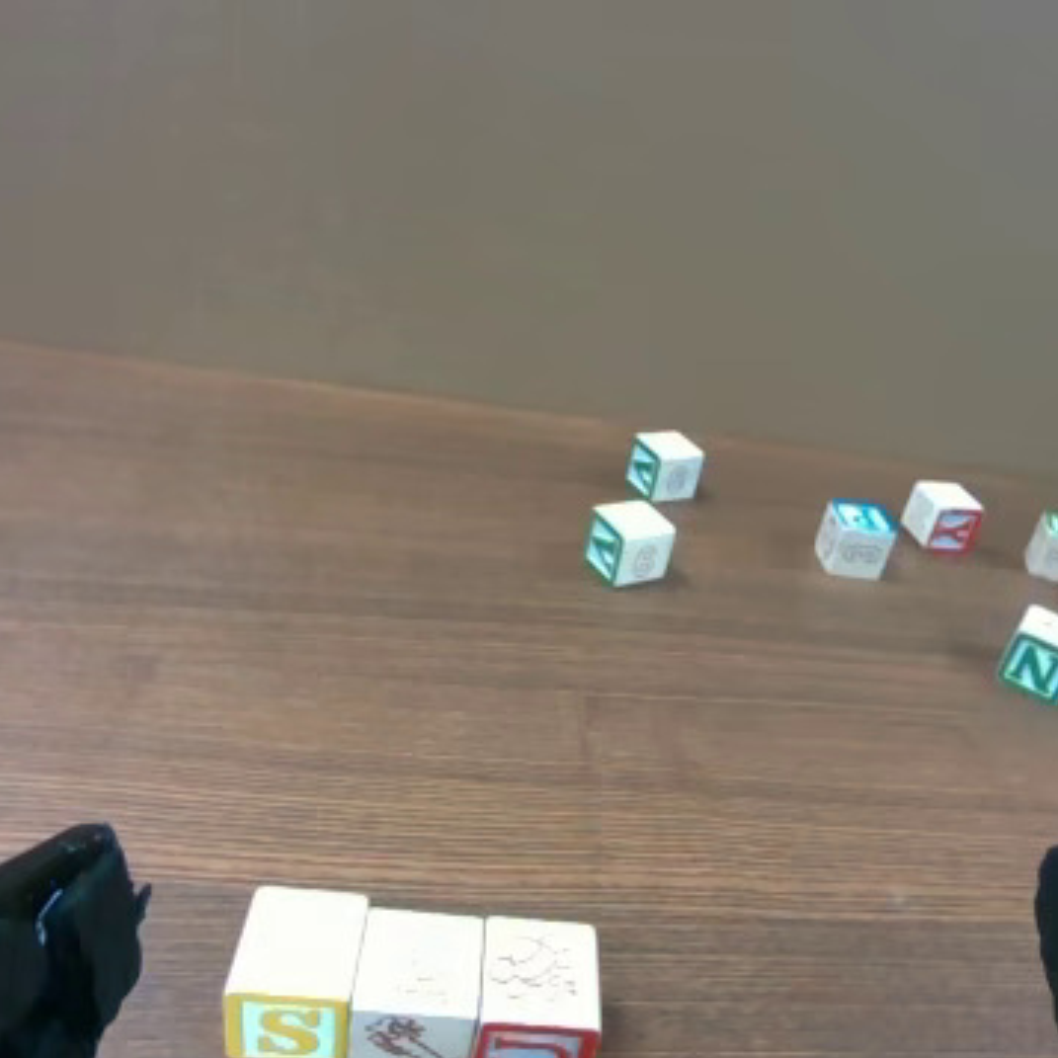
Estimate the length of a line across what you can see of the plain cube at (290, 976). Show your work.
Actual size ≈ 2.8 cm
Edges: (233, 968), (350, 985)
Size in the image = sqrt((350 - 233)^2 + (985 - 968)^2) = 118 px
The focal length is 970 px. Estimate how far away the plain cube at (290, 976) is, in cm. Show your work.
Distance = focal length * actual size / size in the image = 970 * 2.8 / 118 = 23.0 cm
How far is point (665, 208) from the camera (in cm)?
56.7
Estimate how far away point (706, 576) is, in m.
0.482
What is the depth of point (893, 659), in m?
0.451
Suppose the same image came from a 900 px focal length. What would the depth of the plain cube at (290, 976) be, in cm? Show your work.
Distance = focal length * actual size / size in the image = 900 * 2.8 / 118 = 21.4 cm
